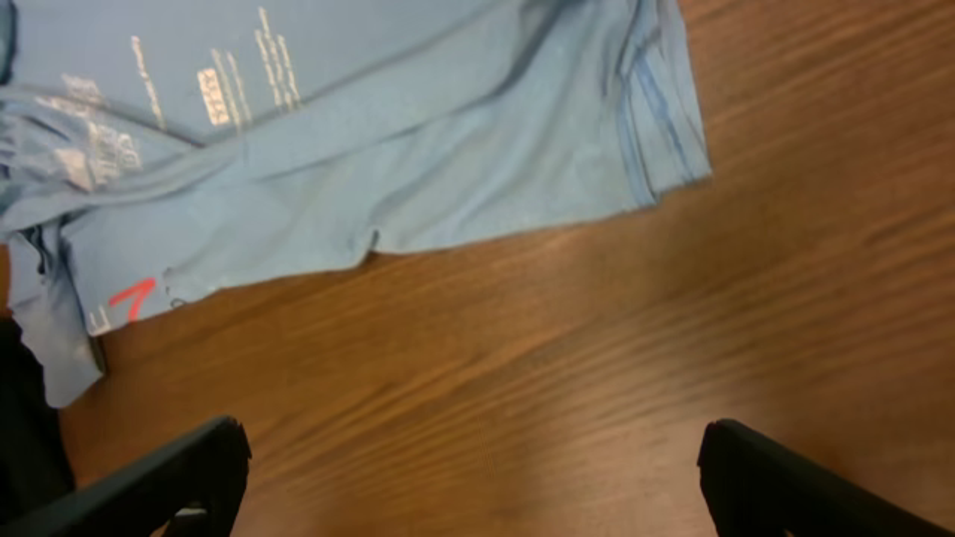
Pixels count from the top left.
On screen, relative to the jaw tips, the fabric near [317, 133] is higher.
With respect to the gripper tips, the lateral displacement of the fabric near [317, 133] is 111 millimeters to the left.
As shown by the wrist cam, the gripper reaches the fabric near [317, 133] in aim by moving up.
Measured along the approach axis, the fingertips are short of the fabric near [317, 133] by 272 millimeters.
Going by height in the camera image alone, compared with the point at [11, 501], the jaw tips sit higher.
